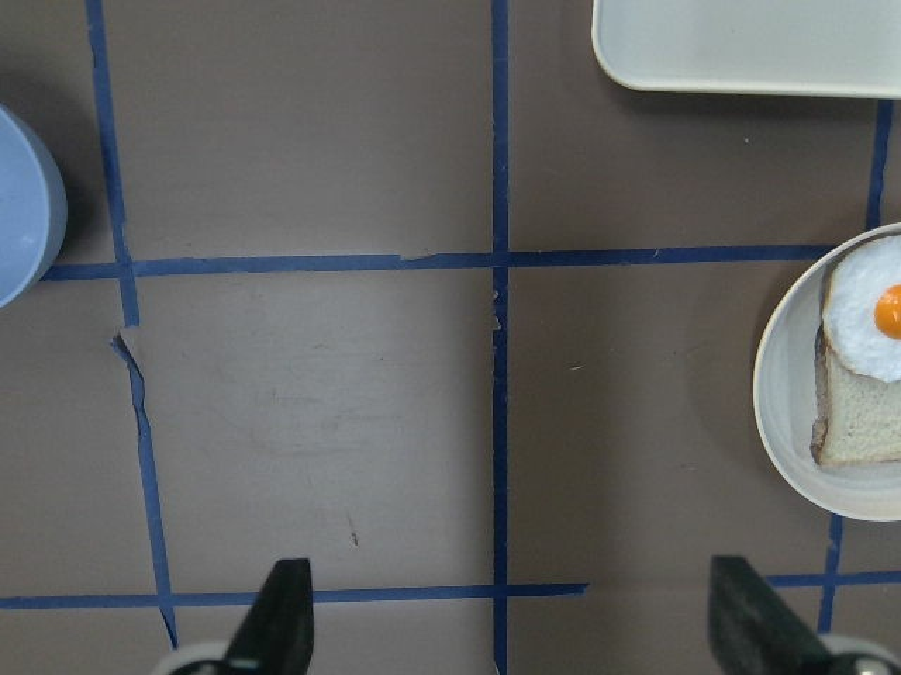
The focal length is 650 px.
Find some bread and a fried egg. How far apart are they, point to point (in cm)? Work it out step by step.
Bread: pixel (859, 407), depth: about 43.0 cm
Fried egg: pixel (862, 308), depth: about 40.6 cm
Gap in the image plane: about 6.5 cm
Depth gap = 43.0 - 40.6 = 2.4 cm
Straight-line distance = sqrt(gap in the image plane^2 + depth gap^2) = sqrt(6.5^2 + 2.4^2) = 6.9 cm
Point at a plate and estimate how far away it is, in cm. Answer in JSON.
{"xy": [865, 492], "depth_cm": 44.9}
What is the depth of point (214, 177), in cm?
40.6
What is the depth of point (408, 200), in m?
0.41
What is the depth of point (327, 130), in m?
0.40
